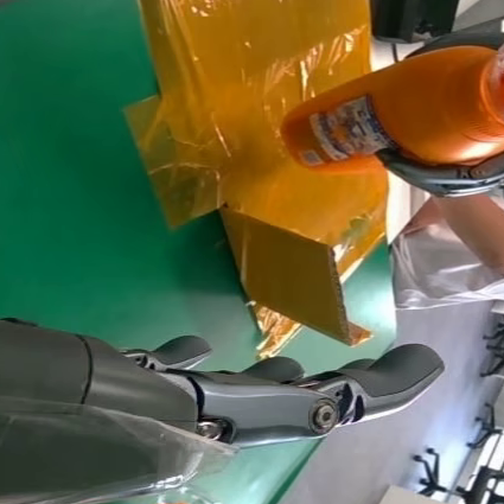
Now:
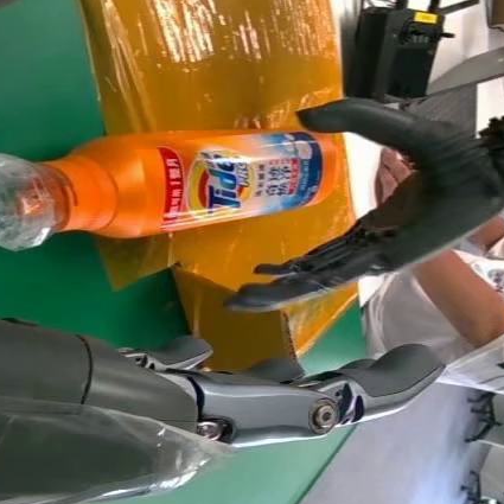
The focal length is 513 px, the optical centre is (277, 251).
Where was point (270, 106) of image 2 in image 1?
[305, 49]
